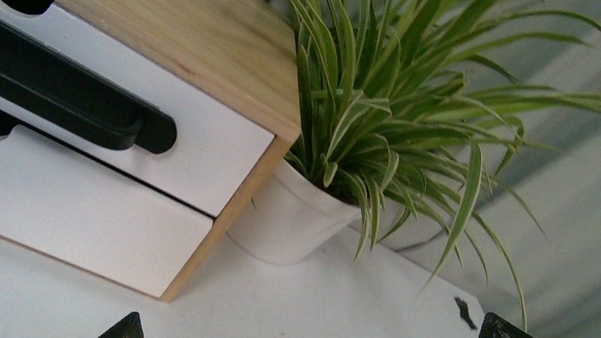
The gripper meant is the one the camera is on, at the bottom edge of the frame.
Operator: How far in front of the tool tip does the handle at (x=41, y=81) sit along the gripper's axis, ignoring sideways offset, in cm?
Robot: Around 15.2 centimeters.
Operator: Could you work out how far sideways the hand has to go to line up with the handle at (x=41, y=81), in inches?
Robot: 5.1 inches to the left.
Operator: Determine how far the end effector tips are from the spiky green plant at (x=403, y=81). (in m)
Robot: Around 0.338 meters.
